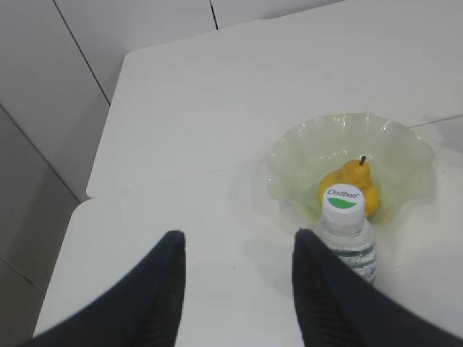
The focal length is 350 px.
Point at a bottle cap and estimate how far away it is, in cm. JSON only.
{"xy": [343, 199], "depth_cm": 28.4}
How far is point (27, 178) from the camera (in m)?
1.204
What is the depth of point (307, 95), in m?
0.715
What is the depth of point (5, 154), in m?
1.124
